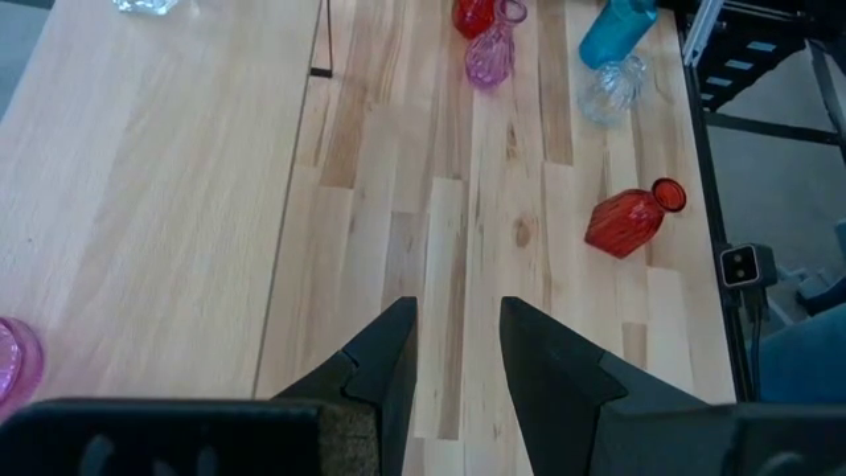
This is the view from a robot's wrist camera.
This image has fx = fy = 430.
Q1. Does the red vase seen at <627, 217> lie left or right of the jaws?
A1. right

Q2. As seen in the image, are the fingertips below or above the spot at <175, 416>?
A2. above

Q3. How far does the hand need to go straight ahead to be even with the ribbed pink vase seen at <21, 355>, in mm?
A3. 104

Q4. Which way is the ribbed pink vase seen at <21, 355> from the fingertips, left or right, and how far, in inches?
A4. 9.3 to the left

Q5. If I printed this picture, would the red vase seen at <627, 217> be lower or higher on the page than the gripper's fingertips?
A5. higher

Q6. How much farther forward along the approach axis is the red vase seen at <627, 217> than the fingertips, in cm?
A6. 34.2

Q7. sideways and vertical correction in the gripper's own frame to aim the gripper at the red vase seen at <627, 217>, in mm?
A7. 204 to the right, 76 down

